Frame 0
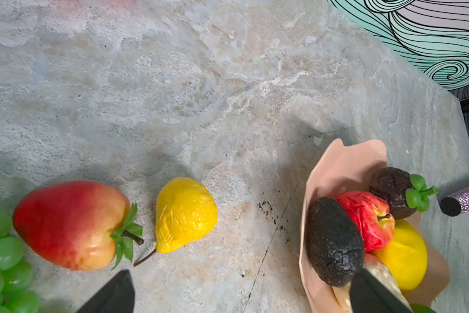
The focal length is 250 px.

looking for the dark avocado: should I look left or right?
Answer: right
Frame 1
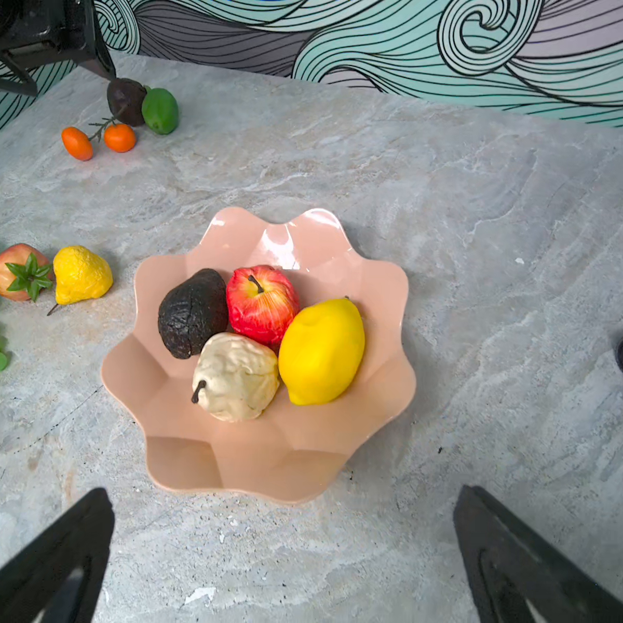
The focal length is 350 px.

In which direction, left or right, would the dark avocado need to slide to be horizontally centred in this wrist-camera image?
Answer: right
